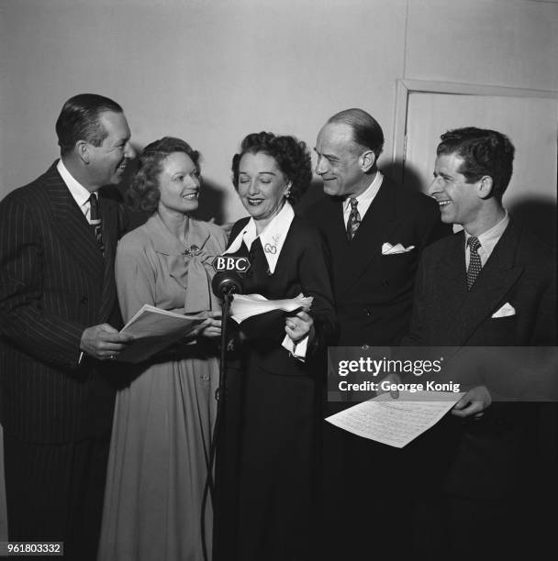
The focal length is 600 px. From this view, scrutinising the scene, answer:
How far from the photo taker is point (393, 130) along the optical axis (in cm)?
354

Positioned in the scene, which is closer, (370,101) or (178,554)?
(178,554)

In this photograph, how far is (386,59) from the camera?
346 centimetres

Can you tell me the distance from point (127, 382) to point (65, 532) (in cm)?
67

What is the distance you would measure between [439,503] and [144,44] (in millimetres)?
2730

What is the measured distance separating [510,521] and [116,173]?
6.75ft

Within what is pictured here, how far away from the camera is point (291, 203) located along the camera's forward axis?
2.71m

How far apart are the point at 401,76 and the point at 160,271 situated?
1.95 meters

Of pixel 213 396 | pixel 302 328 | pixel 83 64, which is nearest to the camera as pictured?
pixel 302 328

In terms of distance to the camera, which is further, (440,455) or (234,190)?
(234,190)

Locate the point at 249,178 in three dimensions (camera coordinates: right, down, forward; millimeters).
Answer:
(-127, -436, 2557)

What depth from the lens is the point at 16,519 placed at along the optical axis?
251 centimetres

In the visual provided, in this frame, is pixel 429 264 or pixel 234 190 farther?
pixel 234 190

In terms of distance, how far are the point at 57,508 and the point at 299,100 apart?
2.42 meters

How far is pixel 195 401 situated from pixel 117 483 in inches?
17.7

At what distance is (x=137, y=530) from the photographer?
2.44 meters

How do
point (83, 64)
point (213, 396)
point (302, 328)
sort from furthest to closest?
1. point (83, 64)
2. point (213, 396)
3. point (302, 328)

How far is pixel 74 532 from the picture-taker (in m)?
2.55

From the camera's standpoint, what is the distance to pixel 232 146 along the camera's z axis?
3.41 metres

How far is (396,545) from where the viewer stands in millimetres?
2934

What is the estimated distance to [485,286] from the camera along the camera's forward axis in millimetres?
2148

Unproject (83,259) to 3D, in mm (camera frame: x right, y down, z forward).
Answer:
(-789, -83, 2416)

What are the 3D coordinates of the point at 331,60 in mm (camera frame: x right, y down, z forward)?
(299, -1253, 3404)
